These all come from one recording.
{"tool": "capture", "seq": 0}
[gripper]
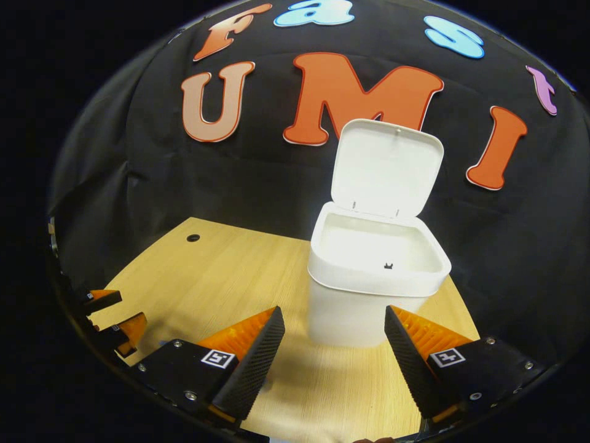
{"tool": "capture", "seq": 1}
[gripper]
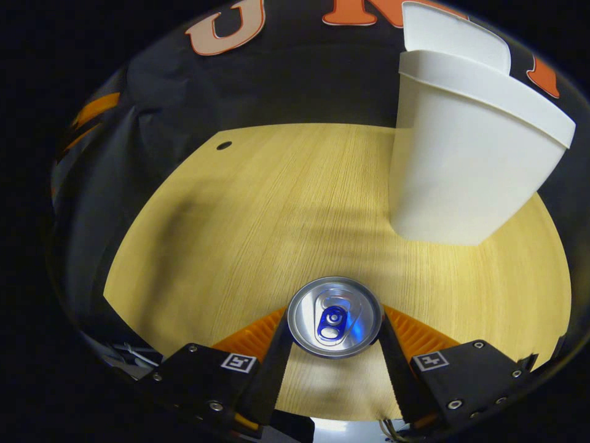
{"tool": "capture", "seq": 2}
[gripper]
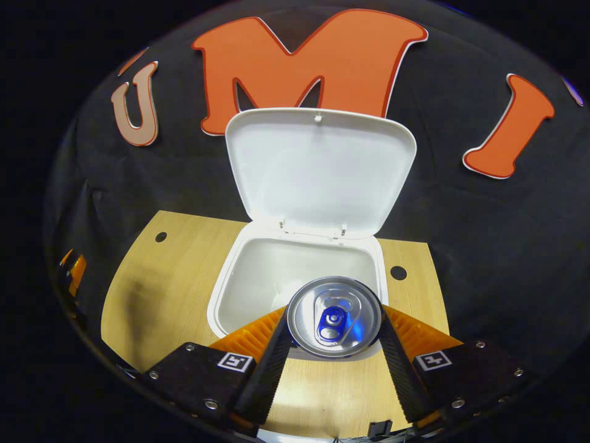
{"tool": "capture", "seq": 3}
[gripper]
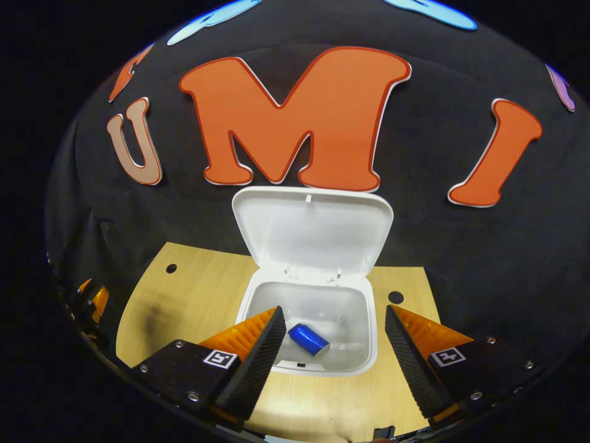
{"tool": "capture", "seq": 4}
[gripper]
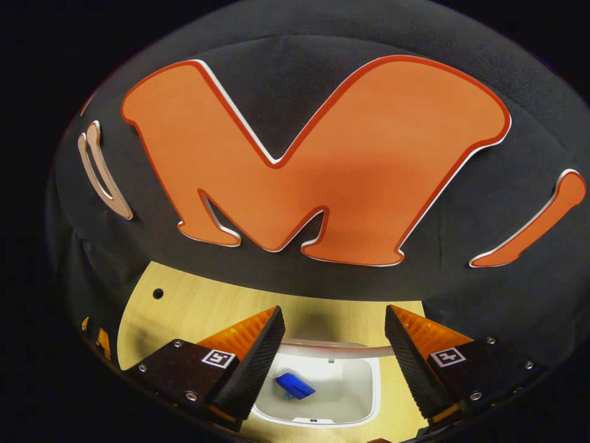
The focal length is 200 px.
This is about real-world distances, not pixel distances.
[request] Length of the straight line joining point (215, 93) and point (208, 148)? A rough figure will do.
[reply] 6 centimetres.
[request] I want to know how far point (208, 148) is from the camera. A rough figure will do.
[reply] 15 centimetres.
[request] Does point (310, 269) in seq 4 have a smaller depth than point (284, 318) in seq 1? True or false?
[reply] False.
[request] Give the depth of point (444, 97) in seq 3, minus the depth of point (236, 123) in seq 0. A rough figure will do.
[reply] -31 centimetres.
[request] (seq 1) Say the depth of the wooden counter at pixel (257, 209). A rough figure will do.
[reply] 35 centimetres.
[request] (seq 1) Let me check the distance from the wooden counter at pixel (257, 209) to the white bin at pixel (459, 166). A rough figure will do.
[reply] 31 centimetres.
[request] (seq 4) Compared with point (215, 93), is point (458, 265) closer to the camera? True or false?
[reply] False.
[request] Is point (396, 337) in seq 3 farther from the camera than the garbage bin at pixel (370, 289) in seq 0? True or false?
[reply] False.
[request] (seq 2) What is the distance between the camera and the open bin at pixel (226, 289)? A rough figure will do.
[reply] 21 centimetres.
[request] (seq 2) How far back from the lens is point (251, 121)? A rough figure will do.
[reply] 16 centimetres.
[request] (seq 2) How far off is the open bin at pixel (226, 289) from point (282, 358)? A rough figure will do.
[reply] 14 centimetres.
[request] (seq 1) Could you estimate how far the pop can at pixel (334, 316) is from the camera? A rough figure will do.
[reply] 11 centimetres.
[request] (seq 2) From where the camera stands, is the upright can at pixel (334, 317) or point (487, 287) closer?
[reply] The upright can at pixel (334, 317).
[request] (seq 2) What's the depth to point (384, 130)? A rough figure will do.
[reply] 14 centimetres.
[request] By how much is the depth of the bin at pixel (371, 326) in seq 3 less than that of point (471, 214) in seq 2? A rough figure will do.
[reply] 14 centimetres.
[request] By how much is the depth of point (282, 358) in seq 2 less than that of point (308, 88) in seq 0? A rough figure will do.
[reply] 27 centimetres.
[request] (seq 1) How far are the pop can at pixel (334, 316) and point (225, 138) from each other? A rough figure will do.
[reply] 66 centimetres.
